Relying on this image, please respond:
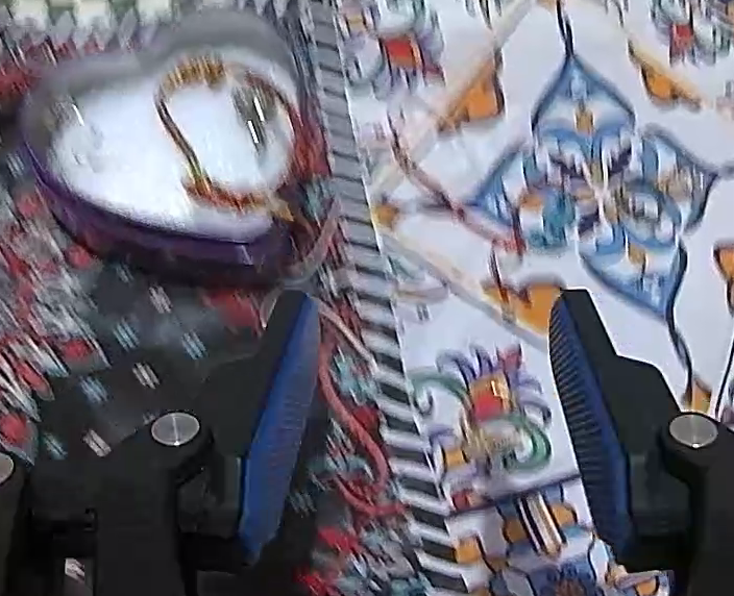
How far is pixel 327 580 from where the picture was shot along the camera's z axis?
0.532 ft

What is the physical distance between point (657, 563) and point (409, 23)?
0.717ft

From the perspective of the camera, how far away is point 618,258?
22.2 cm

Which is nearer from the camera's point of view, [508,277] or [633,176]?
[508,277]

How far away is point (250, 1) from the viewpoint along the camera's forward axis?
0.243 m

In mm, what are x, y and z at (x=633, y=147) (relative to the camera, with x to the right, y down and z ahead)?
(110, -59, 243)

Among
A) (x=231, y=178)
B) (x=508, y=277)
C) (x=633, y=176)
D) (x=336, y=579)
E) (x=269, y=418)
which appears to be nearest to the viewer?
(x=269, y=418)

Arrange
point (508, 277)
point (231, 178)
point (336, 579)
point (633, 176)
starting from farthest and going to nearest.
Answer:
point (633, 176), point (508, 277), point (231, 178), point (336, 579)

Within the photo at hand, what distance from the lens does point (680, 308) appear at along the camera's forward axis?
8.44 inches

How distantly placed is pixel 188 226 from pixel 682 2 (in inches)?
9.80

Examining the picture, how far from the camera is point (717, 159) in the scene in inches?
9.66

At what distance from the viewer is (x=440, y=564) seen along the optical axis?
16.8 centimetres

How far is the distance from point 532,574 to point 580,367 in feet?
0.312

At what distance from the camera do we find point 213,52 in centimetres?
21.3

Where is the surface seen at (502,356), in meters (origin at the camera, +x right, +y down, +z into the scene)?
(0.042, 0.020, 0.202)

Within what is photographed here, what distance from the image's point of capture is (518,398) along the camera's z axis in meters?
0.196

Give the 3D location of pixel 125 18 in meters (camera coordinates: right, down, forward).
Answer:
(-0.107, -0.114, 0.243)

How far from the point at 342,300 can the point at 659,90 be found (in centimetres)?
16.7

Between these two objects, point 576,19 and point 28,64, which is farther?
point 576,19

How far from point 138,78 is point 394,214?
10.4 cm

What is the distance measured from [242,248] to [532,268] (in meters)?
0.099

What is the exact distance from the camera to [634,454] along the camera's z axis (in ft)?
0.253

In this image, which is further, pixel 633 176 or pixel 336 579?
pixel 633 176
